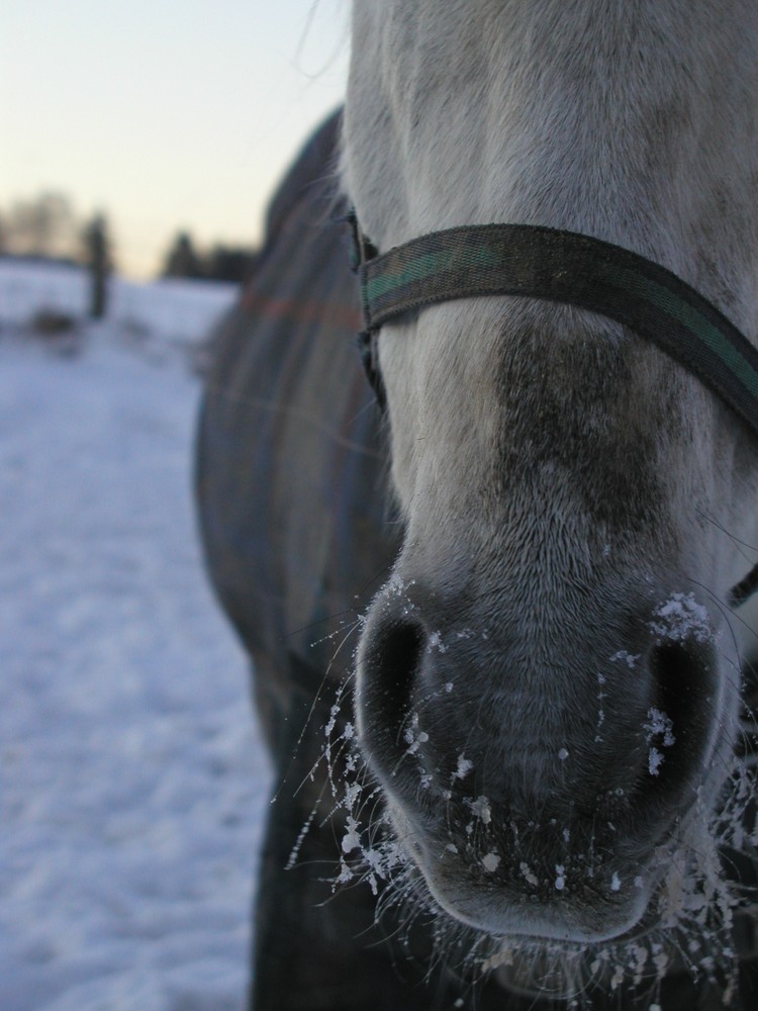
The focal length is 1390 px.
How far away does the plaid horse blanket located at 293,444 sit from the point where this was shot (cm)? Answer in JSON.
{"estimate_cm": 191.8}
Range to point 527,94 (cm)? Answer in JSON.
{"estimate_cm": 99.2}
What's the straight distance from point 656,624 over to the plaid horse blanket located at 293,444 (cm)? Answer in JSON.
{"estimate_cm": 107.3}
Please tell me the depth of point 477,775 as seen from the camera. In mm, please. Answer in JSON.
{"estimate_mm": 896}
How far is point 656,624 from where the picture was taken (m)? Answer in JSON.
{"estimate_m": 0.901}
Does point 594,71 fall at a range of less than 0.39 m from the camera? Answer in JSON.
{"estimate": false}
